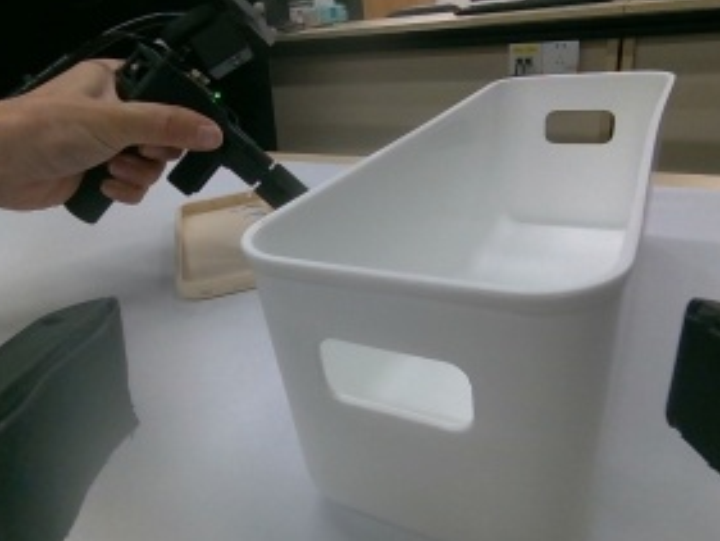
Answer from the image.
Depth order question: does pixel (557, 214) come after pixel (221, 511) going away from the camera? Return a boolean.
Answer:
true
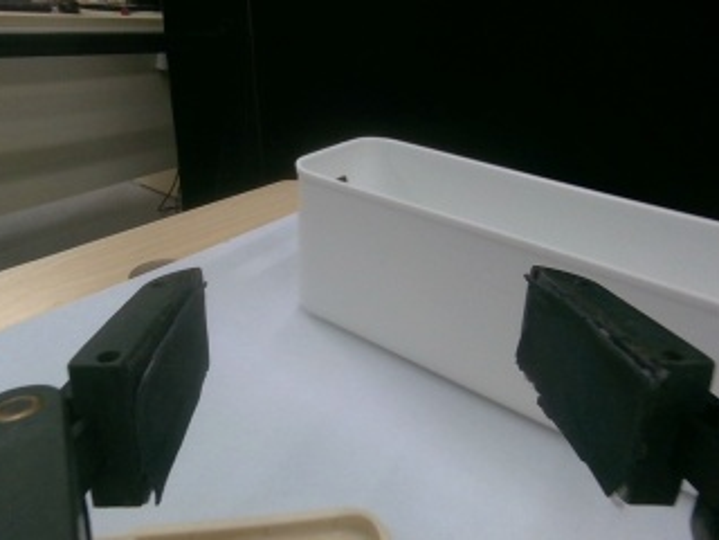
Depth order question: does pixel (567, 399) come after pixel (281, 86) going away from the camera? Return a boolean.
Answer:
false
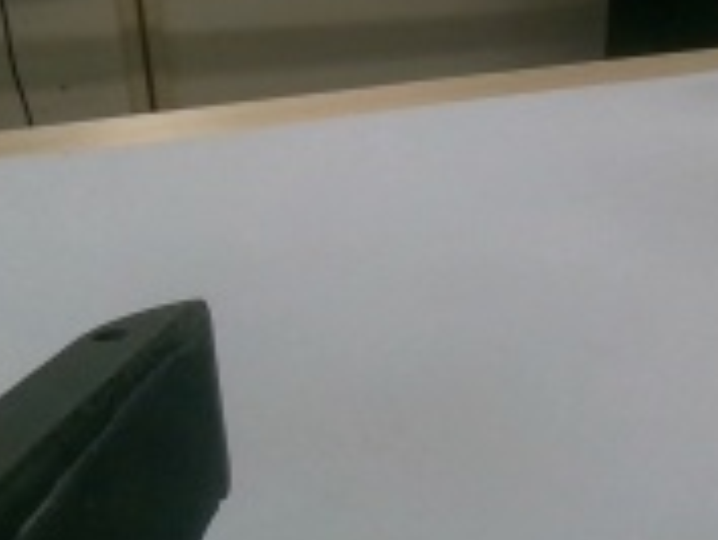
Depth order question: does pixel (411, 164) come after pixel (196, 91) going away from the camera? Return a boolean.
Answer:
false
